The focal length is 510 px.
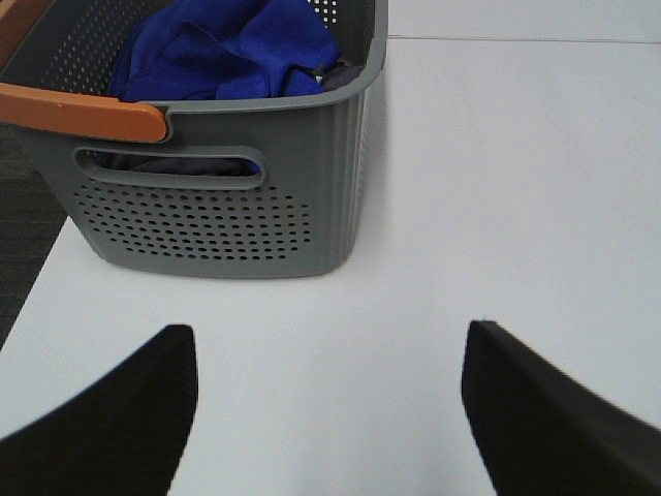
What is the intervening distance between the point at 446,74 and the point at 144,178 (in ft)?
1.41

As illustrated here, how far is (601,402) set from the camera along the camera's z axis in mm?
84

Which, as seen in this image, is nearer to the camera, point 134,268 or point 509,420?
point 509,420

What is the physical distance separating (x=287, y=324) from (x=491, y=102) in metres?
0.36

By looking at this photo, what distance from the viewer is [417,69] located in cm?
63.9

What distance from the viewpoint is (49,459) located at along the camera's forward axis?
6.7 centimetres

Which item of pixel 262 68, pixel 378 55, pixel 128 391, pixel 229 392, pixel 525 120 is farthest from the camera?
pixel 525 120

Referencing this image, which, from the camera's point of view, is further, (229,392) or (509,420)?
(229,392)

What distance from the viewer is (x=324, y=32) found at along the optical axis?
55.8 centimetres

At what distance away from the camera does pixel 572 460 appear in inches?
2.91

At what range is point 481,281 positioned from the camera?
16.95 inches

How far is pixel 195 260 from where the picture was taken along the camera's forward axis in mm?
409

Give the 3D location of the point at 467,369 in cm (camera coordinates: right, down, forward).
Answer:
(3.2, 3.3, 11.8)

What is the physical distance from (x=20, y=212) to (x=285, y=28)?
4.056ft

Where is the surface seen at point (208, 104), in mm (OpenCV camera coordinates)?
(-66, -66, 280)

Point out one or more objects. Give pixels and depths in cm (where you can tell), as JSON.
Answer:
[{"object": "orange handle", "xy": [84, 114], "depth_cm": 28.4}, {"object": "grey perforated basket", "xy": [222, 208], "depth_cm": 35.2}, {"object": "royal-blue towel", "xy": [222, 47]}]

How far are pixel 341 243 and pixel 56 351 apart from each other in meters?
0.23

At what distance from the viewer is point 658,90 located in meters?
0.60
